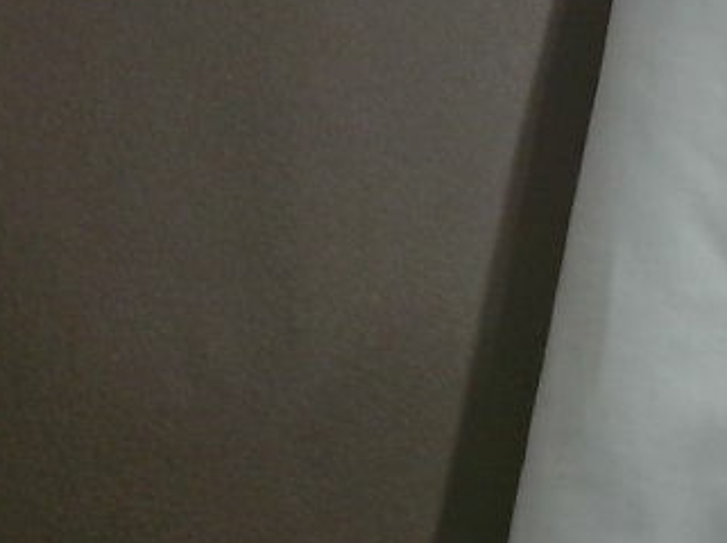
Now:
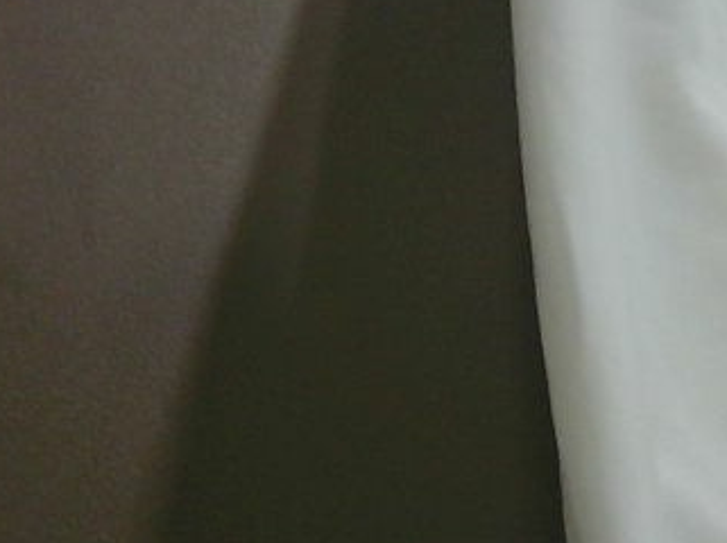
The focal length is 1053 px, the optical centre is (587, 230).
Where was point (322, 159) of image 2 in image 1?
[537, 229]
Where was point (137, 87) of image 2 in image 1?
[340, 155]
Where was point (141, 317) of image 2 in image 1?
[351, 421]
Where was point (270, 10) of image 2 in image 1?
[478, 61]
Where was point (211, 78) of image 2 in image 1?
[419, 141]
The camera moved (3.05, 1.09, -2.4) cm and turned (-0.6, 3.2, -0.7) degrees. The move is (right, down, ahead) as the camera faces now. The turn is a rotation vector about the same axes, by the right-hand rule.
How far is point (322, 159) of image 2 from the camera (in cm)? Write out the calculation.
Same point in image 1: (537, 229)
Lens distortion: small
Without the rotation = (537, 229) rotated by (0.6, -3.2, 0.7) degrees = (478, 217)
Disparity in x = 478 − 322 = 156 px
Pixels from centre = 478 − 587 = -109 px
Depth = (focal length × move right − pixels from centre × move ahead) ÷ disparity = (1053 × 3.05 − (-109) × (-2.4)) ÷ 156 = (3211.65 − 261.6) ÷ 156 = 2950.05 ÷ 156 = 18.9 cm
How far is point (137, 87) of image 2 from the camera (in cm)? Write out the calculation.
Same point in image 1: (340, 155)
Lens distortion: small
Without the rotation = (340, 155) rotated by (0.6, -3.2, 0.7) degrees = (278, 139)
Disparity in x = 278 − 137 = 141 px
Pixels from centre = 278 − 587 = -309 px
Depth = (focal length × move right − pixels from centre × move ahead) ÷ disparity = (1053 × 3.05 − (-309) × (-2.4)) ÷ 141 = (3211.65 − 741.6) ÷ 141 = 2470.05 ÷ 141 = 17.5 cm
